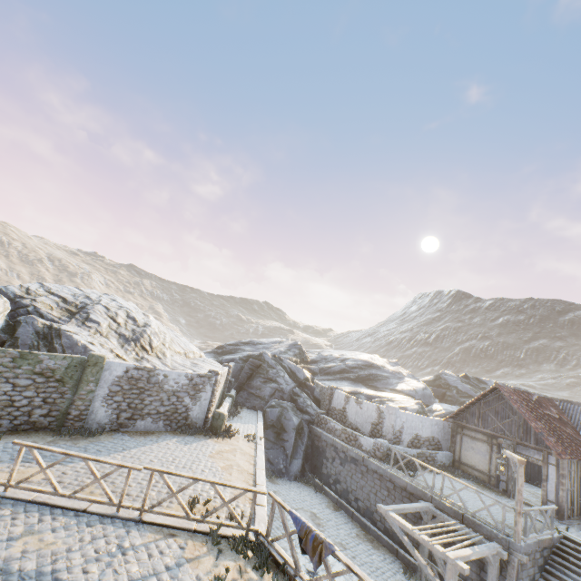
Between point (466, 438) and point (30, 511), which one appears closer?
point (30, 511)

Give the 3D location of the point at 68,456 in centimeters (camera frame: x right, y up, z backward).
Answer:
(-600, -448, -786)

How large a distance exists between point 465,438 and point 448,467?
2206 millimetres

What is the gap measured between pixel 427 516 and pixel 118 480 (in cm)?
1299

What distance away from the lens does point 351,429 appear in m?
20.9

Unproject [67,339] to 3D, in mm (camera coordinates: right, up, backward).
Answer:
(-11004, -2443, -14344)

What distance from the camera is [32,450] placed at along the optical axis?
7781 mm

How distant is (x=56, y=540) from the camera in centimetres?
645

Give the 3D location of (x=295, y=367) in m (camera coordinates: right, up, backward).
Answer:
(0.47, -7.20, -27.28)

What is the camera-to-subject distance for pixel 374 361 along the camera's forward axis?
36469 millimetres

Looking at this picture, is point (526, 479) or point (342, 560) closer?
point (342, 560)

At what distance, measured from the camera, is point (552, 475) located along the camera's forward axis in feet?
49.4

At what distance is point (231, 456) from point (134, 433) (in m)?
4.58

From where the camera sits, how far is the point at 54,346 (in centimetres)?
1392

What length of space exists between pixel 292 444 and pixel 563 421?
17.7 meters

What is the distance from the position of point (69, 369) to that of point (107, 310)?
1073 cm

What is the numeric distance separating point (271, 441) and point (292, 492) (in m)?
3.73

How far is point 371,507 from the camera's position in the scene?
16.3 meters

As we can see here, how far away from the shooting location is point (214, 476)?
11.0 m

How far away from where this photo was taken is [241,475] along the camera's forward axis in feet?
38.1

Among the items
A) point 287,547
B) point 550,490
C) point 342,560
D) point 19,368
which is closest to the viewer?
point 342,560

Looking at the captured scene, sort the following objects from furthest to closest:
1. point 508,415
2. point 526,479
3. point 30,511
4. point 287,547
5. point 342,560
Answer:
point 526,479 > point 508,415 > point 287,547 > point 30,511 > point 342,560

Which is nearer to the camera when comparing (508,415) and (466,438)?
(508,415)
